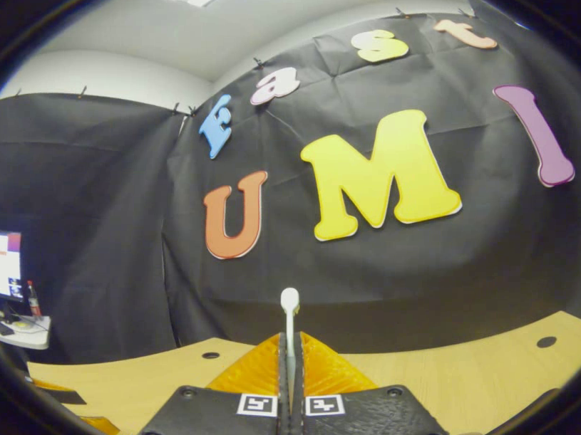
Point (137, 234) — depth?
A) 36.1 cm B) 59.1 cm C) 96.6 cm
C
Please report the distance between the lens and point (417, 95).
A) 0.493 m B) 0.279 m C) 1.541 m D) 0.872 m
A
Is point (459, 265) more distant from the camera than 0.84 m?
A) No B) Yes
A
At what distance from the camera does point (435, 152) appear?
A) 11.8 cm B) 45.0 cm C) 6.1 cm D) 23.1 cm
B
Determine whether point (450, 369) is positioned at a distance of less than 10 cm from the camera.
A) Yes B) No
B
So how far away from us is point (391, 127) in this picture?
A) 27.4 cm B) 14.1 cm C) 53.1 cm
C
